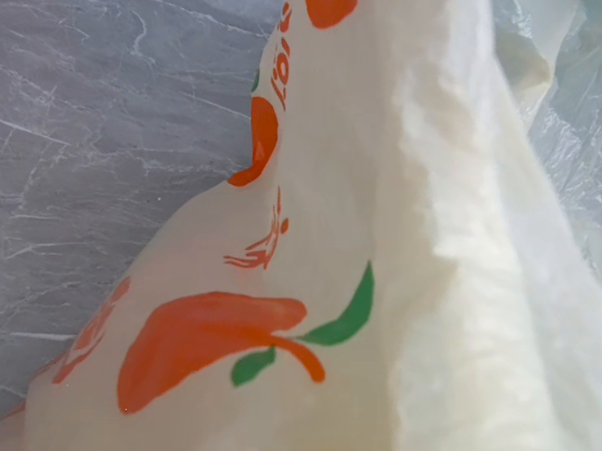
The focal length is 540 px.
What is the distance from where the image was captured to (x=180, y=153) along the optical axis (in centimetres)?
35.0

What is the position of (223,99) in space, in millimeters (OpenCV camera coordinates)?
(-51, -78, 378)

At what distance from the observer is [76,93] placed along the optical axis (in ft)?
1.188

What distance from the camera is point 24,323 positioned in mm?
283

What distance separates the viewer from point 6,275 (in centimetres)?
29.5

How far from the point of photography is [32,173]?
32.8 cm

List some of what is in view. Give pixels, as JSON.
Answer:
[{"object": "bag", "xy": [413, 388]}]

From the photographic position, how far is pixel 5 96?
35.3 cm

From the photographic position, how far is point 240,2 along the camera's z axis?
427 mm

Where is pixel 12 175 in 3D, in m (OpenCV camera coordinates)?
(-0.165, -0.025, 0.326)

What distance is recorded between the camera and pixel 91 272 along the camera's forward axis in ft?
0.992
